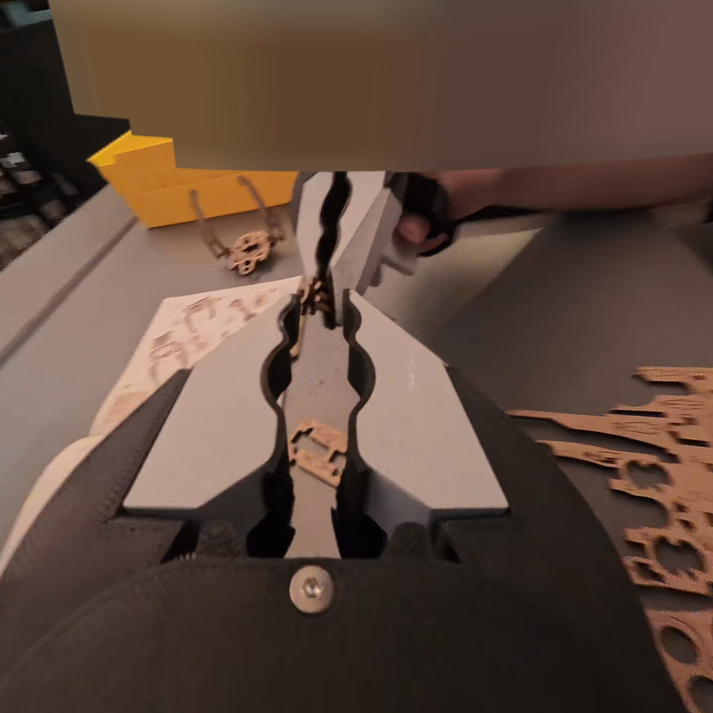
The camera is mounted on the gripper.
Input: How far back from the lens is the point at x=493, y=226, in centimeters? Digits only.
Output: 34.3
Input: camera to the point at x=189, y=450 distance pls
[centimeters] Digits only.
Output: 7.3
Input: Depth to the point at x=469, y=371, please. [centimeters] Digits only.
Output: 24.3
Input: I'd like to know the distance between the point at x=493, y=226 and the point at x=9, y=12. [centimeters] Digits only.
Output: 247.6
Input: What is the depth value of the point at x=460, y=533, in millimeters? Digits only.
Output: 64
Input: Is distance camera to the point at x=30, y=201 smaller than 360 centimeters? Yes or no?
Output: yes
